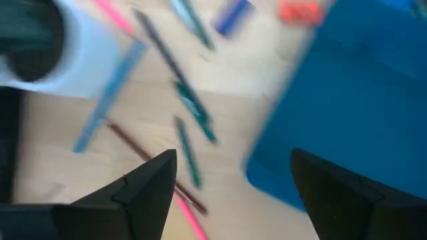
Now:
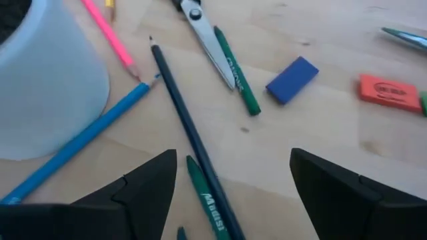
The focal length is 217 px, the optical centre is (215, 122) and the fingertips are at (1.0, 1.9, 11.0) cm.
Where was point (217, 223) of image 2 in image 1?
[195, 112]
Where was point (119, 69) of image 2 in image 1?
[122, 33]
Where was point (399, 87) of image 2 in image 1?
[304, 5]
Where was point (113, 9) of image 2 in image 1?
out of view
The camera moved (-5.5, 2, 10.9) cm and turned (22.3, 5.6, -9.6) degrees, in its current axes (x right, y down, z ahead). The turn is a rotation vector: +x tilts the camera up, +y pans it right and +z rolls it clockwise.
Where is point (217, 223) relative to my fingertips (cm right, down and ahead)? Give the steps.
In image 1: (195, 112)
Lens distortion: small
Corrected for the turn = (195, 112) rotated by (-22.3, -5.6, 9.6) degrees = (166, 194)
Disparity in x = 166 - 217 = -51 px
Pixels from centre = 166 - 215 = -49 px
Depth = (focal length * move right - pixels from centre * move ahead) / disparity = (217 * (-5.5) - (-49) * 10.9) / (-51) = (-1193.5 - (-534.1)) / (-51) = -659.4 / (-51) = 12.9 cm
Right of the camera = (x - centre x) * depth / focal length = (217 - 215) * 12.9 / 217 = 0.1 cm
Down from the camera = (y - centre y) * depth / focal length = (223 - 122) * 12.9 / 217 = 6.0 cm
Offset = (right, down, depth) - fingertips = (0.1, 6.0, 12.9) - (1.0, 1.9, 11.0) = (-0.9, 4.1, 1.9) cm
If I closed now, would that point be between the fingertips? no
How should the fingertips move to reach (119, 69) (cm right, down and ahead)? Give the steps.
In image 1: (122, 33)
Lens distortion: small
Corrected for the turn = (122, 33) rotated by (-22.3, -5.6, 9.6) degrees = (114, 105)
Disparity in y = 105 - 69 = 36 px
Pixels from centre = 105 - 122 = -17 px
Depth = (focal length * move down - pixels from centre * move ahead) / disparity = (217 * 2 - (-17) * 10.9) / 36 = (434 - (-185.3)) / 36 = 619.3 / 36 = 17.2 cm
Right of the camera = (x - centre x) * depth / focal length = (119 - 215) * 17.2 / 217 = -7.6 cm
Down from the camera = (y - centre y) * depth / focal length = (69 - 122) * 17.2 / 217 = -4.2 cm
Offset = (right, down, depth) - fingertips = (-7.6, -4.2, 17.2) - (1.0, 1.9, 11.0) = (-8.6, -6.1, 6.2) cm
If I closed now, would that point be between the fingertips? no
